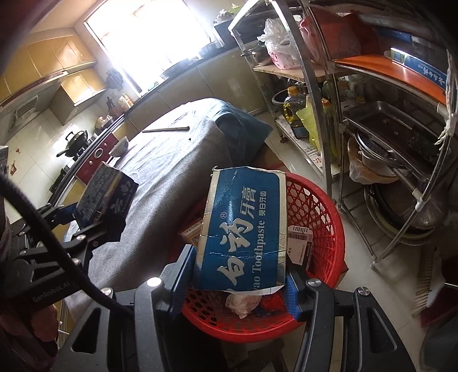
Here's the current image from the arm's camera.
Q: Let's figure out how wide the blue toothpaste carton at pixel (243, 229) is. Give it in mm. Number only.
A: 53
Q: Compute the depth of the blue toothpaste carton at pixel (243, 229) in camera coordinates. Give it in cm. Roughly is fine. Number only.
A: 10
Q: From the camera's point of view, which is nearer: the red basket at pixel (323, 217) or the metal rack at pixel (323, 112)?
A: red basket
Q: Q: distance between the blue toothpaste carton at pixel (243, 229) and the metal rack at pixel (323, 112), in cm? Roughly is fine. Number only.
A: 49
